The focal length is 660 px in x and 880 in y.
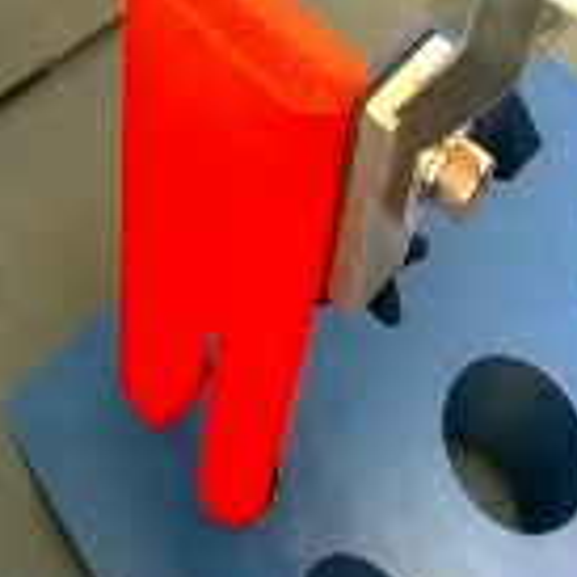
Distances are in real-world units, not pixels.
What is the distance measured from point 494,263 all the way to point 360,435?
2.75 inches

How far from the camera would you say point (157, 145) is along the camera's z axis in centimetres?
13.8

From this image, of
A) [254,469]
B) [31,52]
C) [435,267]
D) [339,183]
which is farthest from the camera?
[31,52]

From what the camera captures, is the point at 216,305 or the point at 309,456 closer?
the point at 216,305

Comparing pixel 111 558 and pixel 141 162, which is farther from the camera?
pixel 111 558

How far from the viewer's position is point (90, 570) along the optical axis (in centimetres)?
17.1

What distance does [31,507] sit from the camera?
0.738 ft

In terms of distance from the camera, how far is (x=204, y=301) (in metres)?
0.148

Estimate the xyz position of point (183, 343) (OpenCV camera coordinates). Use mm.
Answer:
(-27, 11, 169)

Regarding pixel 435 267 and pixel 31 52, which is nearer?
pixel 435 267

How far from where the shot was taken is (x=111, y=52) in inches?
12.86

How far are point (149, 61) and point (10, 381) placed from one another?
0.496 ft

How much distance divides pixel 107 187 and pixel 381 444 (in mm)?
158

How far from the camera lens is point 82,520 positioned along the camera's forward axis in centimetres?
17.6

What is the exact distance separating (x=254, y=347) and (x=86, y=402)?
7.5 centimetres

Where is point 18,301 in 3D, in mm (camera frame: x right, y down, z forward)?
(-110, 4, 260)

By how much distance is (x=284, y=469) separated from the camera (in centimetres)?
18.9

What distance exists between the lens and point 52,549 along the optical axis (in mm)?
220

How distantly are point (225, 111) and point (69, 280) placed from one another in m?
0.167

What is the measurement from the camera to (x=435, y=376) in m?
0.208

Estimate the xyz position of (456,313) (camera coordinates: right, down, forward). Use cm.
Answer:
(5.4, 0.6, 21.8)

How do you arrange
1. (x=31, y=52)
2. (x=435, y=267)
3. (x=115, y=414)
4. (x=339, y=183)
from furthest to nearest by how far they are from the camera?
(x=31, y=52)
(x=435, y=267)
(x=115, y=414)
(x=339, y=183)
